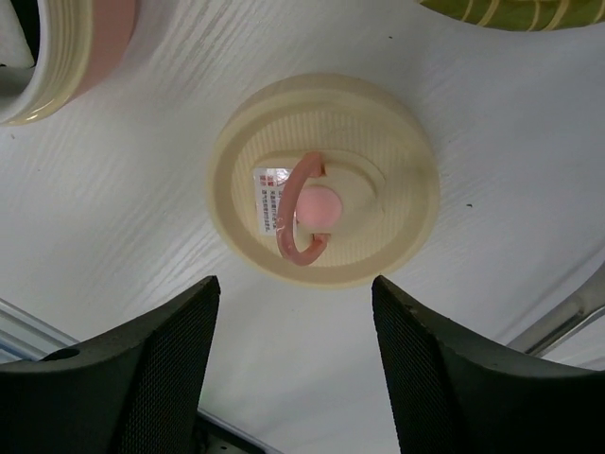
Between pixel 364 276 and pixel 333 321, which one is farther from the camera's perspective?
pixel 333 321

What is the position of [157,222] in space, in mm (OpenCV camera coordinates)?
(-89, -5, 226)

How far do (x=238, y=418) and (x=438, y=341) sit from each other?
0.344 metres

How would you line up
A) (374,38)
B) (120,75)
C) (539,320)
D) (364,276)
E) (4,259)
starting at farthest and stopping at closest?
1. (4,259)
2. (539,320)
3. (364,276)
4. (120,75)
5. (374,38)

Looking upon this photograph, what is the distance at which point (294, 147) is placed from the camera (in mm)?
170

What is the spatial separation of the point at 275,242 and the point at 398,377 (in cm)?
11.5

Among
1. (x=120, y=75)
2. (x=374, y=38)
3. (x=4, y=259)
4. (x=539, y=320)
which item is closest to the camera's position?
(x=374, y=38)

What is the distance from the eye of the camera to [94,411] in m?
0.058

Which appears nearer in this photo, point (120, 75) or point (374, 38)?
point (374, 38)

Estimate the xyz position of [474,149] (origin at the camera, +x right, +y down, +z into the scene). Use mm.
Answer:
(82, -38, 176)

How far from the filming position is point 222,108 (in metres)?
0.177

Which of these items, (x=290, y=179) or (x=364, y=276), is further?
(x=364, y=276)

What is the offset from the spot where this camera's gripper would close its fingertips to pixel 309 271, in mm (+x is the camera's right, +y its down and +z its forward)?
(8, 4, 66)

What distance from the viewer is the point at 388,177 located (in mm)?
175

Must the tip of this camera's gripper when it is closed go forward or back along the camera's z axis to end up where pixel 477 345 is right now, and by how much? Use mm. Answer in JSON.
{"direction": "back", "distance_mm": 69}

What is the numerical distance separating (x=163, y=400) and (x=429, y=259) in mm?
172

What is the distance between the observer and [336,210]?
7.16 inches

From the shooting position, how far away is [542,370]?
0.060 meters

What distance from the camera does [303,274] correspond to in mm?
214

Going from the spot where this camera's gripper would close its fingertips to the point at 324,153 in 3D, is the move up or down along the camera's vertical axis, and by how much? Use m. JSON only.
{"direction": "up", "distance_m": 0.055}

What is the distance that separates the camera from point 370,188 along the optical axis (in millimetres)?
176

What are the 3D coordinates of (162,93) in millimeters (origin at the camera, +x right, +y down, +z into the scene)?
(-67, -65, 176)

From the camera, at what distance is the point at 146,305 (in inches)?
10.87

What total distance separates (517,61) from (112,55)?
166 mm

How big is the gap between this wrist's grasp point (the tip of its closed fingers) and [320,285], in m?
0.069

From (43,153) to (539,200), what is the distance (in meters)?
0.268

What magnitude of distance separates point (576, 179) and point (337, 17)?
137 mm
